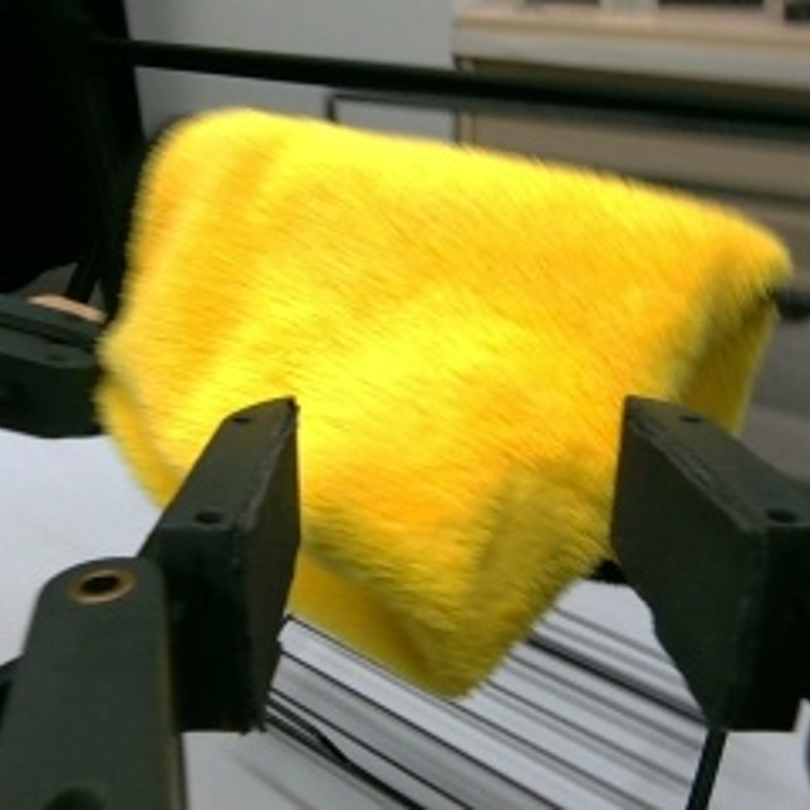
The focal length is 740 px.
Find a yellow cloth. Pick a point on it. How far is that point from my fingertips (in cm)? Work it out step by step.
Where the fingertips would meet: at (451, 447), depth ≈ 11.2 cm
Yellow cloth: at (447, 288), depth ≈ 15.7 cm
Ahead = object depth - fingertip depth = 15.7 - 11.2 = 4.5 cm
Right of the fingertips ≈ 0.3 cm
Down from the fingertips ≈ -3.1 cm
Straight-line distance = √(ahead² + right² + down²) = √(4.5² + 0.3² + (-3.1)²) = 5.5 cm
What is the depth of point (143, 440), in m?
0.17
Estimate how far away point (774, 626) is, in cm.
7.2
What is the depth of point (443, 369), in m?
0.15
